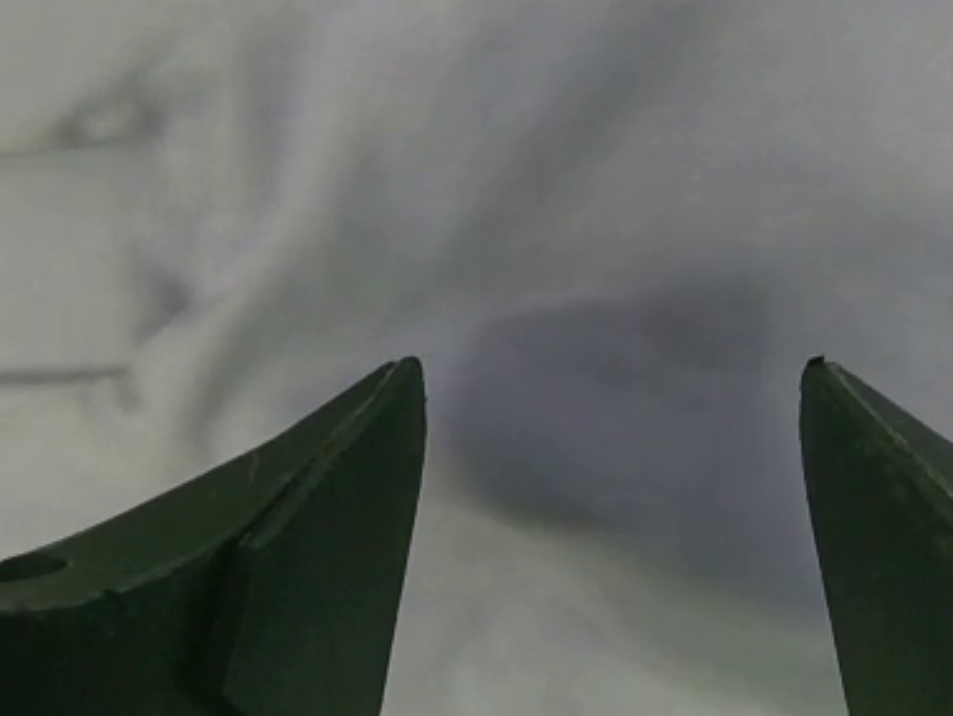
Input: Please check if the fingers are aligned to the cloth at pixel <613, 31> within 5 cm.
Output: Yes.
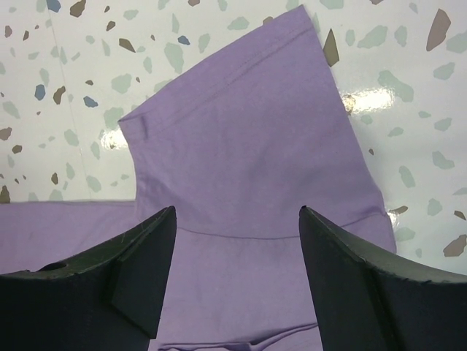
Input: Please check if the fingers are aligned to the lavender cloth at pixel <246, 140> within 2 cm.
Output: No.
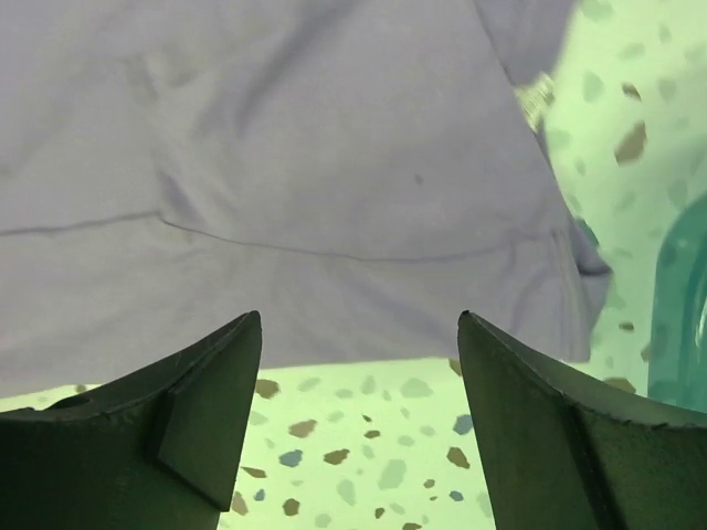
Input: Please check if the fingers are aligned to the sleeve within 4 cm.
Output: No.
